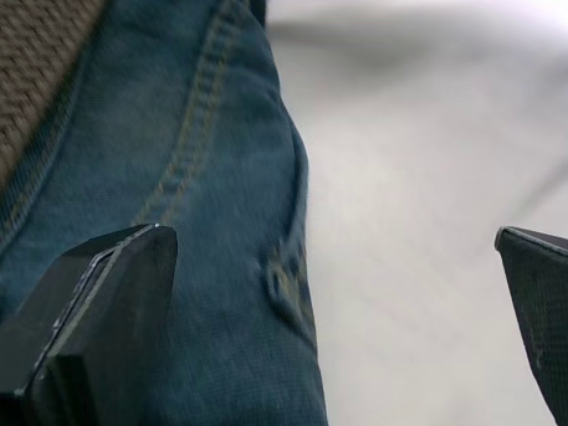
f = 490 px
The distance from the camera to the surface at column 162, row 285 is 3.5 in.
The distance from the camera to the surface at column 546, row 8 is 13.6 in.
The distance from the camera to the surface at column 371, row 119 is 8.6 in.
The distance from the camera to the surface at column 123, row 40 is 6.7 in.
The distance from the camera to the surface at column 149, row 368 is 3.2 in.
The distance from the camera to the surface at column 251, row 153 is 6.2 in.
